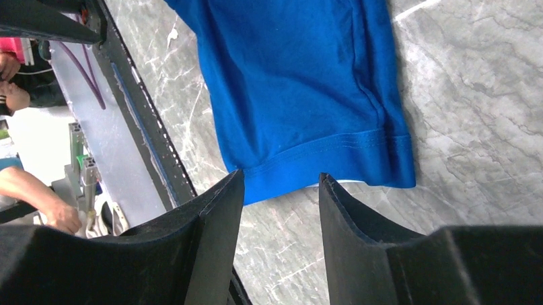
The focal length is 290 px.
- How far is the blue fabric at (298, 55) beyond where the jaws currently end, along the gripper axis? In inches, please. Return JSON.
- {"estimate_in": 3.4}
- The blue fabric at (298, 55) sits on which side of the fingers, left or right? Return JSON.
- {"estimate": "right"}
